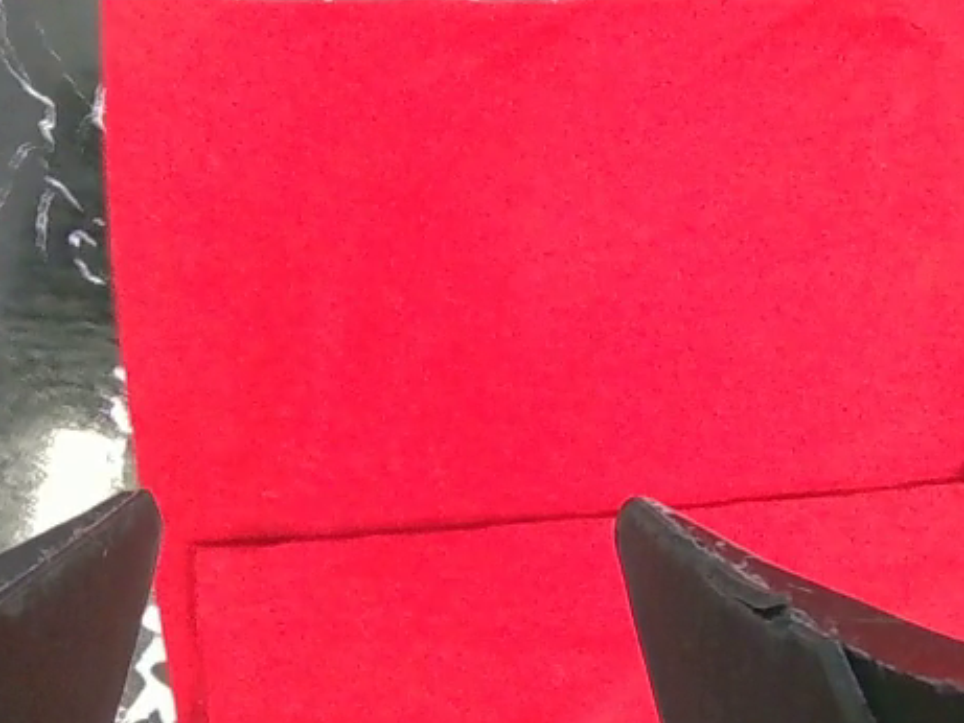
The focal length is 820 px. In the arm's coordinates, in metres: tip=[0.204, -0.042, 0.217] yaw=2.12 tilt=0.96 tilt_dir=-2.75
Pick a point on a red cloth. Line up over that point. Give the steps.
Red cloth: pixel (475, 274)
Spot straight below the gripper: (292, 493)
Offset right in the image ~ 0.081 m
Offset up in the image ~ 0.099 m
Image right, in the arm's axes = (cos(yaw), sin(yaw)) = (cos(2.12), sin(2.12)) = (-0.522, 0.853)
Image up, in the arm's axes = (-sin(yaw), cos(yaw)) = (-0.853, -0.522)
Move = offset right * image right + offset up * image up = 0.081 * (-0.522, 0.853) + 0.099 * (-0.853, -0.522) = (-0.127, 0.017) m
Goal = tip + move = (0.204, -0.042) + (-0.127, 0.017) = (0.077, -0.025) m
Length of the move = sqrt((-0.127)**2 + 0.017**2) = 0.128 m
Lined up before moving (within 0.02 m)? 0.128 >= 0.02, so no
